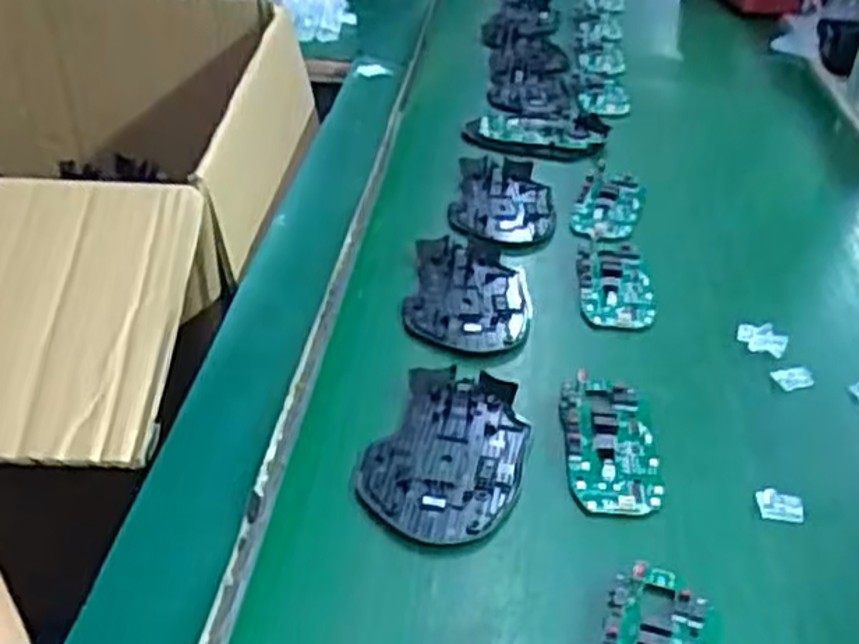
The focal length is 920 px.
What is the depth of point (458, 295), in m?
0.559
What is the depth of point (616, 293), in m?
0.586
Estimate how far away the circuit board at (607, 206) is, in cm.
65.8
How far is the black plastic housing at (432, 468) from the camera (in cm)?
45.7
